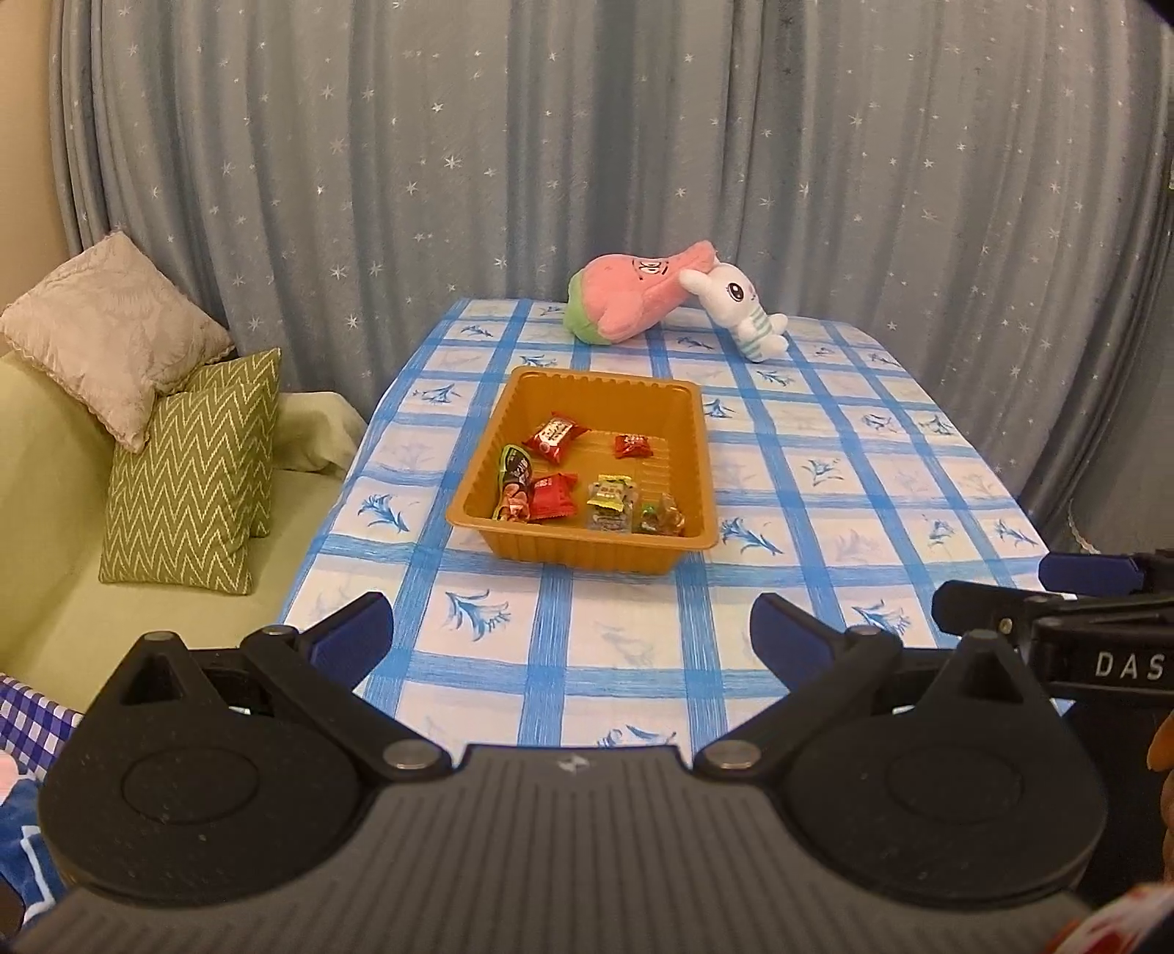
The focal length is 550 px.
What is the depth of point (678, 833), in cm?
4.7
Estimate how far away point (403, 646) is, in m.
0.398
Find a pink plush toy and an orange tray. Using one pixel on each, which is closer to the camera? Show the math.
Pink plush toy: pixel (617, 296), depth: about 76.7 cm
Orange tray: pixel (613, 405), depth: about 63.1 cm
Comparison: 63.1 < 76.7
Answer: orange tray
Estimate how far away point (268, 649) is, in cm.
8.3
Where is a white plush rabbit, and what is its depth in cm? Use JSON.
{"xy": [727, 296], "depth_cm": 74.3}
